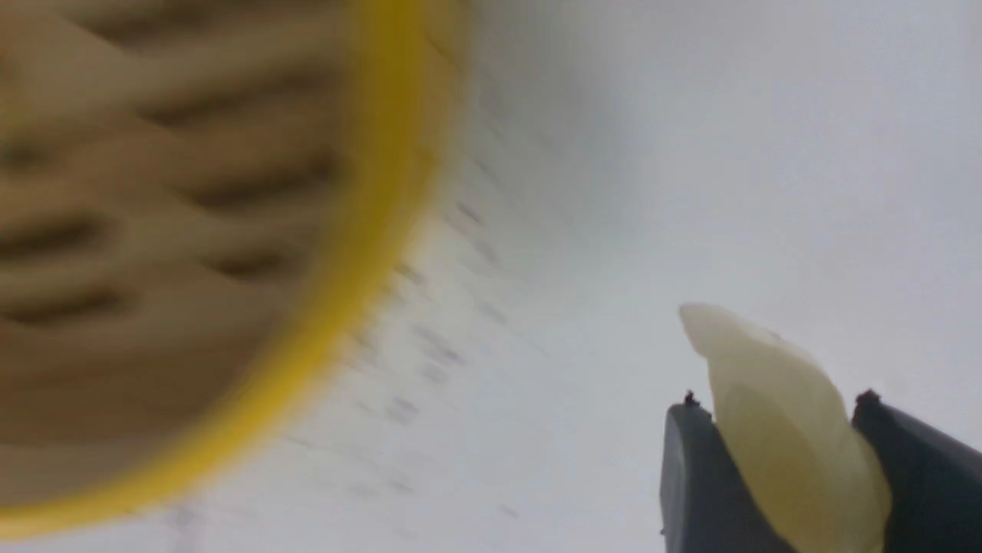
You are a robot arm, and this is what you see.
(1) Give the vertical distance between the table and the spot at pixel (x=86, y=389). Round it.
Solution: 4 cm
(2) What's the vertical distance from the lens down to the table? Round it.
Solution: 17 cm
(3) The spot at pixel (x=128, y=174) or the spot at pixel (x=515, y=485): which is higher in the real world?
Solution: the spot at pixel (x=128, y=174)
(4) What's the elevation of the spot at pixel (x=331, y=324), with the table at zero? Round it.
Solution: 6 cm
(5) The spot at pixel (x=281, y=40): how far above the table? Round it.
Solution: 3 cm
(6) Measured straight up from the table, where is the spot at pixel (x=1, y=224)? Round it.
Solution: 3 cm
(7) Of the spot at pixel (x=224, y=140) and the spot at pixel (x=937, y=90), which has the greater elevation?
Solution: the spot at pixel (x=224, y=140)
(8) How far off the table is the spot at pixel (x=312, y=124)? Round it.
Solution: 3 cm
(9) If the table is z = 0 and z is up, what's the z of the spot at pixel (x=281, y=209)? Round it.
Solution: 3 cm
